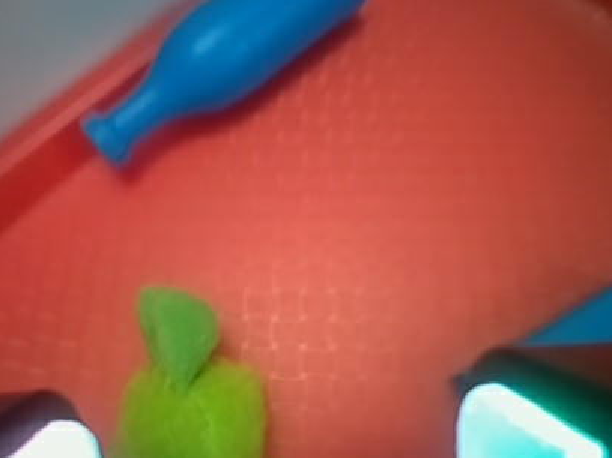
Operator: For this image, is the camera closer to the spot at pixel (400,77) or not, when compared with the spot at pixel (23,356)? Yes or no?
Robot: No.
Operator: Are the camera and the spot at pixel (342,191) separated by more than 28 cm? Yes or no?
Robot: No.
Operator: the camera and the spot at pixel (420,72) more than 12 cm apart? Yes or no?
Robot: Yes.
Operator: Let me know the depth of the spot at pixel (508,158). (in centimetres)
Robot: 16.5 cm.
Operator: the depth at the spot at pixel (221,302), in centimetres?
Robot: 14.6 cm.
Operator: Can you estimate how far the spot at pixel (408,239) is from the spot at pixel (508,158), in centimetres?
Robot: 4.5 cm.
